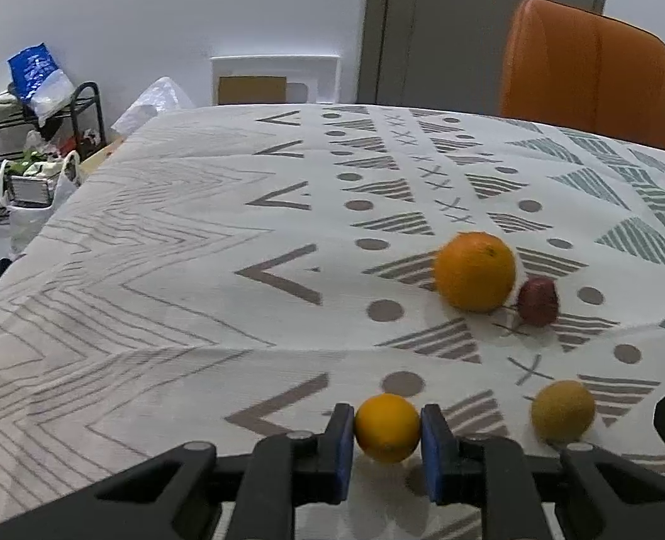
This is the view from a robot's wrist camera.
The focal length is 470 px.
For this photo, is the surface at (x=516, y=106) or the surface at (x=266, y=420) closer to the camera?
the surface at (x=266, y=420)
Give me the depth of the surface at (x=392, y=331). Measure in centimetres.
approx. 21.6 cm
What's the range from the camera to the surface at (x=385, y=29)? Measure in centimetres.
approx. 147.3 cm
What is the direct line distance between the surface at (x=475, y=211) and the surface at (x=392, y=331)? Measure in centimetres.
approx. 12.7 cm
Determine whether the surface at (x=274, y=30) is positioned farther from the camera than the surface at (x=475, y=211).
yes
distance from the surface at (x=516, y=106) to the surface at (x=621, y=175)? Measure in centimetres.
approx. 29.2 cm
